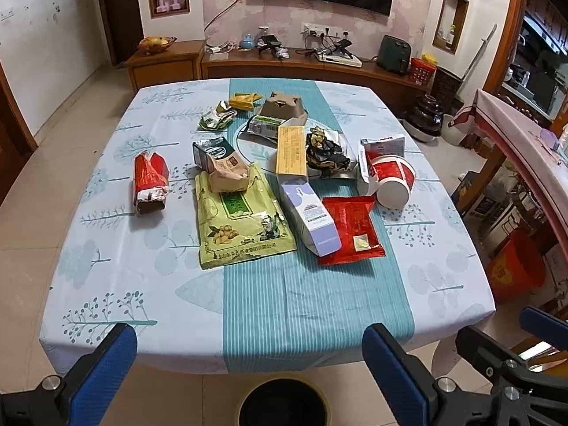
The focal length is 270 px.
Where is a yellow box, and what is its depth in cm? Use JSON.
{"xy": [292, 150], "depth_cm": 35.4}
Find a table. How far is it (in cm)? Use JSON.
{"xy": [160, 304], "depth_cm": 28.8}
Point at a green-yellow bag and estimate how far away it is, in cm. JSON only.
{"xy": [239, 220], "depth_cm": 32.4}
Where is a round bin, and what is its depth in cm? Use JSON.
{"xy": [283, 419], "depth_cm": 72.3}
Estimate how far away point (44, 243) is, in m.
1.108
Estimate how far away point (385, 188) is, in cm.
34.5
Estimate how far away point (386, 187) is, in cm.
34.2
